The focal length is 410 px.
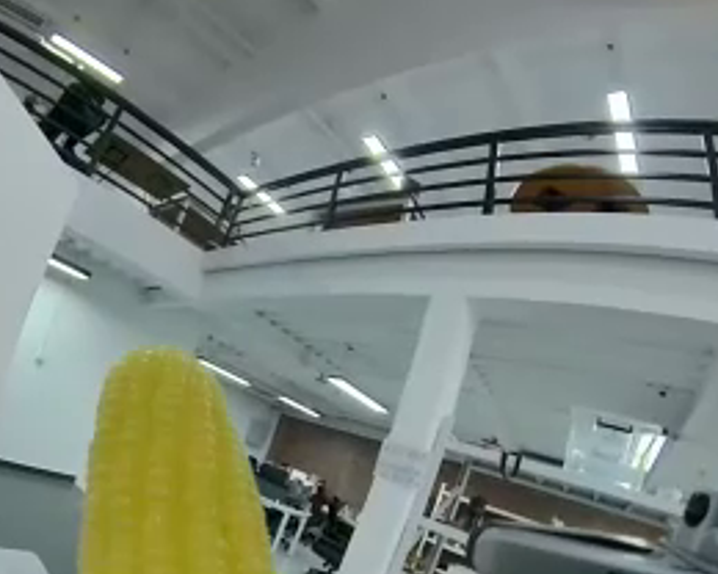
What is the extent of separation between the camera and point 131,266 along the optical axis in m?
3.305

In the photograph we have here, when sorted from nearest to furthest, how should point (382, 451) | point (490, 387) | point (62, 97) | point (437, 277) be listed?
point (382, 451) < point (437, 277) < point (62, 97) < point (490, 387)

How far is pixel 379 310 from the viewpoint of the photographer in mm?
3001

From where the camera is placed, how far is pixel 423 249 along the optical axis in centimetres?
270.9

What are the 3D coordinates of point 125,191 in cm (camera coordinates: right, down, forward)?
(-217.2, -106.5, 379.7)

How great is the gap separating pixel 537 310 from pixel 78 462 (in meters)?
4.477

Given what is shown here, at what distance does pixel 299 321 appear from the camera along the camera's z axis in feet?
14.664

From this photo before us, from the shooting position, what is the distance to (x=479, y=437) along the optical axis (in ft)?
19.624

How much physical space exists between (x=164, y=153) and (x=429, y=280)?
280.3 centimetres

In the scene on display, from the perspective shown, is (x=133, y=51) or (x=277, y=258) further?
(x=133, y=51)

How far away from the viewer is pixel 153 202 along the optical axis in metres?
4.034

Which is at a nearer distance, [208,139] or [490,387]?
[490,387]

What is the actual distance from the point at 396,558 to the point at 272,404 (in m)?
4.206

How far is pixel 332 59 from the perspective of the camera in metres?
4.742

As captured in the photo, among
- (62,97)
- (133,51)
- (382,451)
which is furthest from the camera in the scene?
(133,51)

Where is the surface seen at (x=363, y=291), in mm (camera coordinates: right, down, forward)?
(28, 25, 2834)

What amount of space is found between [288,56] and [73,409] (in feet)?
16.098

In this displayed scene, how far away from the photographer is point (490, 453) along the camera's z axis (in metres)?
2.046

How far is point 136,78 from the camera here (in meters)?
5.969

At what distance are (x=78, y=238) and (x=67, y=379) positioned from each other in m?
1.754

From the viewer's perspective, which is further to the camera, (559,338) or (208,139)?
(208,139)

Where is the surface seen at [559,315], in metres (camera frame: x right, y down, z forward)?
(1.039, 0.108, 2.303)

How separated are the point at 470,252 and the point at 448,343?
0.554m
